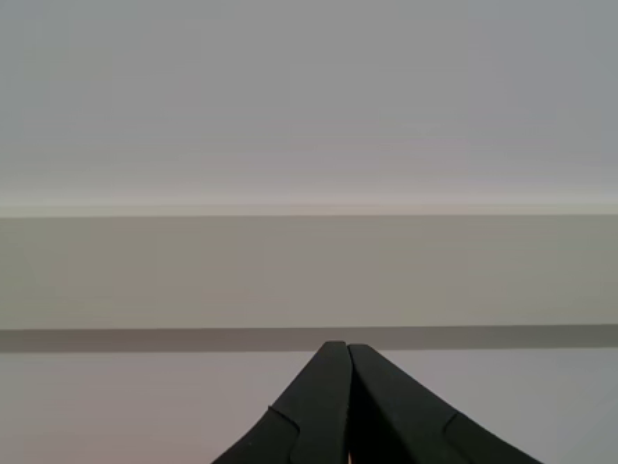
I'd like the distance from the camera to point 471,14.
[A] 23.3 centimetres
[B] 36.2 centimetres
B
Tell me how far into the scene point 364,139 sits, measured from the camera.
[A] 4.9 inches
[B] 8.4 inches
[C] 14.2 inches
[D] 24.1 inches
C
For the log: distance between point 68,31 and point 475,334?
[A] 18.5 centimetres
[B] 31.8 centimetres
B
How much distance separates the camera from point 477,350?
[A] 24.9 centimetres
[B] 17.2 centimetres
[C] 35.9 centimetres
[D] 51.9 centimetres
C
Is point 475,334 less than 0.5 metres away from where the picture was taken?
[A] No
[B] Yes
B
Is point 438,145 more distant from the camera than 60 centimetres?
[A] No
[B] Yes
A
